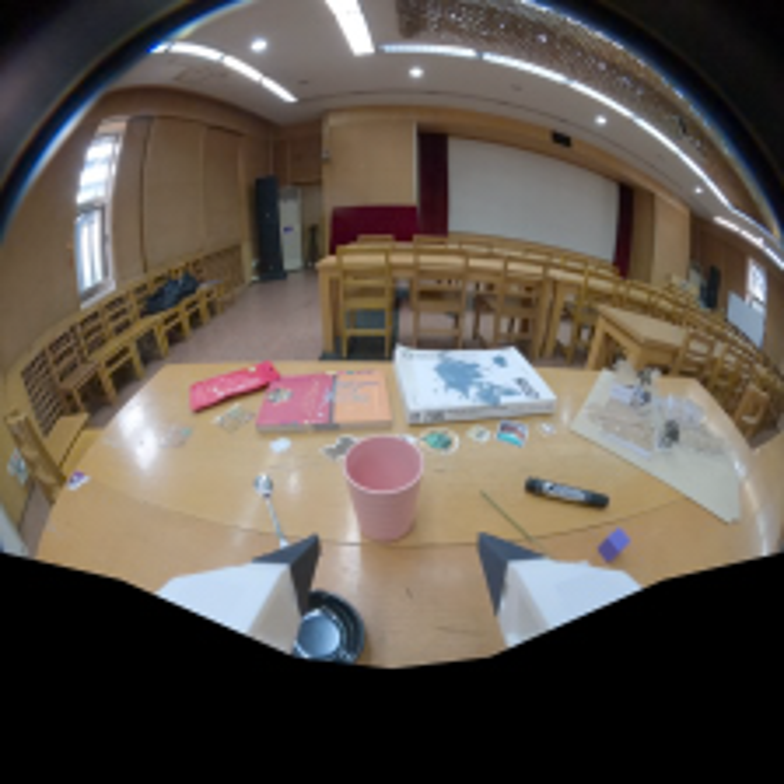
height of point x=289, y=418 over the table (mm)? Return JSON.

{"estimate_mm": 18}

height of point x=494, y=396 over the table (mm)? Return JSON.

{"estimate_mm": 32}

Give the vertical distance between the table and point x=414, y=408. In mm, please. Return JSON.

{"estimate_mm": 32}

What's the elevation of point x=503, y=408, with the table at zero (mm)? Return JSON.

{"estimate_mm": 22}

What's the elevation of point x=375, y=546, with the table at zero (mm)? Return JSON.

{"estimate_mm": 0}

